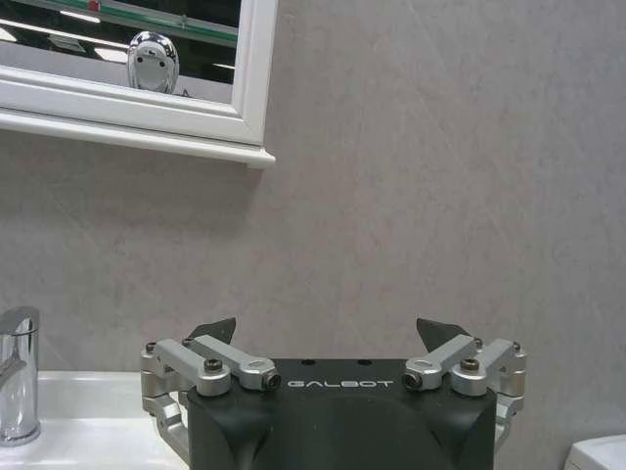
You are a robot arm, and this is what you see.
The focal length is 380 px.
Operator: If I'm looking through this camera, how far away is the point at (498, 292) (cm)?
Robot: I'd say 78.6 centimeters.
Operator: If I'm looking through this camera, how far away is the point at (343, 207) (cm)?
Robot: I'd say 69.4 centimeters.
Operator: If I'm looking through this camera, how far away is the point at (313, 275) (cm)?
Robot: I'd say 69.7 centimeters.
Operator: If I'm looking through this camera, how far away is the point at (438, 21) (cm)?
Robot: I'd say 69.1 centimeters.
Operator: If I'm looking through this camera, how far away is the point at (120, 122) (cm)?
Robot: I'd say 49.7 centimeters.
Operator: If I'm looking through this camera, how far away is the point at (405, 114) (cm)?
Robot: I'd say 69.8 centimeters.
